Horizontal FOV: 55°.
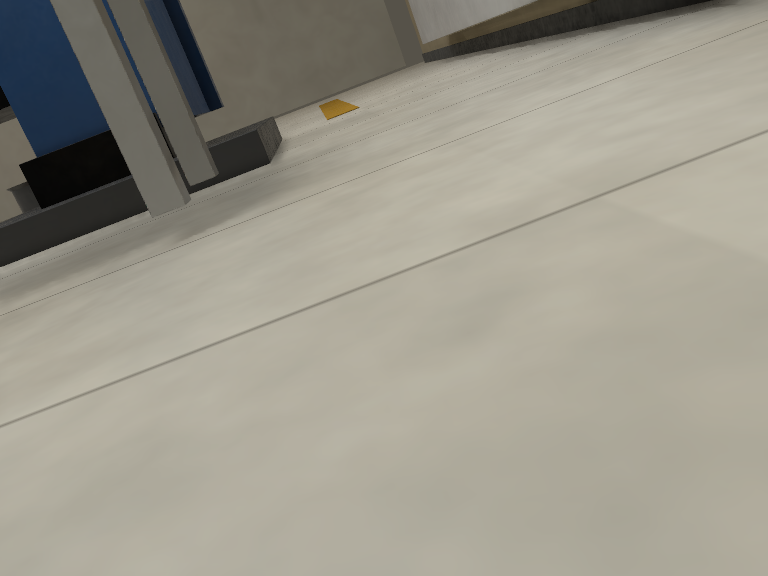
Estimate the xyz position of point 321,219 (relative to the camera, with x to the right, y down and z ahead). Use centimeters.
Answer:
(-7.7, -8.5, 90.8)

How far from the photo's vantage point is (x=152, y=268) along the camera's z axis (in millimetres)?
1031

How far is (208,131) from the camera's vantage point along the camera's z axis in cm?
826.4

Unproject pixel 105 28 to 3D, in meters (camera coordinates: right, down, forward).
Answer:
(-0.423, -0.394, 1.112)

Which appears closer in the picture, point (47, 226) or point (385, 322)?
point (385, 322)

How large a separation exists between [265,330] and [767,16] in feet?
3.46

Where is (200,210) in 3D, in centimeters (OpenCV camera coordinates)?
(-38.5, -16.3, 153.7)

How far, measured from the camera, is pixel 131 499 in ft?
1.18

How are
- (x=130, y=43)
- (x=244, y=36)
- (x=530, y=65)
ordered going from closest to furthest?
(x=130, y=43), (x=530, y=65), (x=244, y=36)

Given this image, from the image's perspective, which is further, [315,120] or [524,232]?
[315,120]

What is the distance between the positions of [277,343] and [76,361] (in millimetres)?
267

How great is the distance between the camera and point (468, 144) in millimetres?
1050

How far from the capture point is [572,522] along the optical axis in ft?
0.76

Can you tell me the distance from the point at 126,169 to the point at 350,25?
250.26 inches

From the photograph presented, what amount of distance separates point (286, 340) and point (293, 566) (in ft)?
0.84

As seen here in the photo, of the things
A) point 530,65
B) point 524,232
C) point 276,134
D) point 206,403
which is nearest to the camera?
point 206,403

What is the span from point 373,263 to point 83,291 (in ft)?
2.03

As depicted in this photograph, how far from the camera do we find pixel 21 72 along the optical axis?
223.0 centimetres

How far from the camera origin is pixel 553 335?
36.2 centimetres

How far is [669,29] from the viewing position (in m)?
1.54

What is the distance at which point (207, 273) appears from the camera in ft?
2.77

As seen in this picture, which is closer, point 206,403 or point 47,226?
point 206,403

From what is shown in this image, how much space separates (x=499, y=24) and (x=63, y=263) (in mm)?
2846
